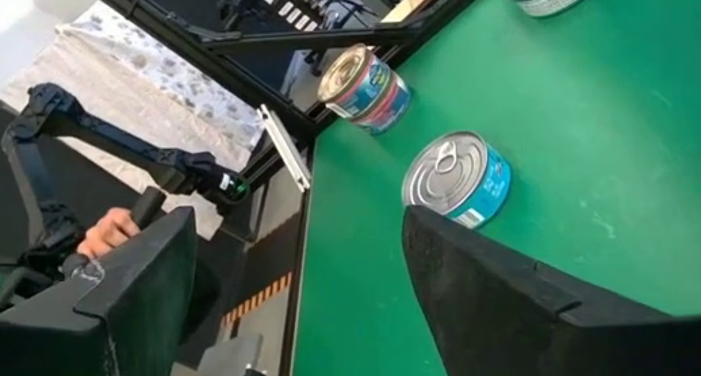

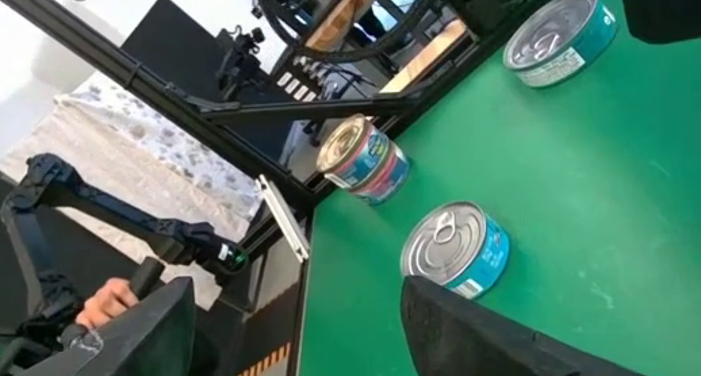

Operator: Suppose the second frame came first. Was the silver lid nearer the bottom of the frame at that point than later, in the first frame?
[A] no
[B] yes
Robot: [B] yes
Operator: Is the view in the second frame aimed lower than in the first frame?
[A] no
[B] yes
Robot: [A] no
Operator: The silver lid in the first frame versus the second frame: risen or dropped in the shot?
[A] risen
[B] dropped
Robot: [A] risen
